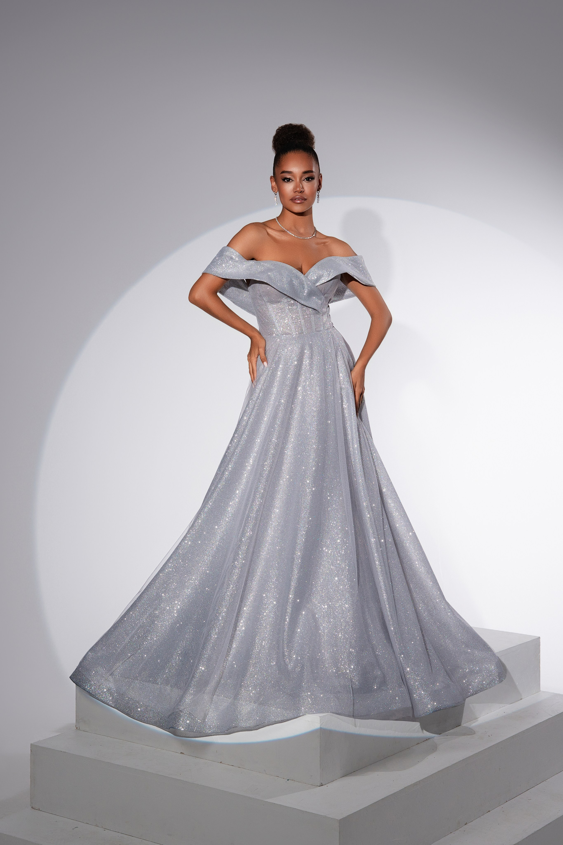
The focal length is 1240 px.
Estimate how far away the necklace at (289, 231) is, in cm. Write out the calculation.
Opposite edges: (275, 219), (316, 230)
True span: about 13.7 cm
Span in pixels = sqrt((316 - 275)^2 + (230 - 219)^2) = 42 px
Distance from the camera = focal length * true span / span in pixels = 1240 * 13.7 / 42 = 404.5 cm
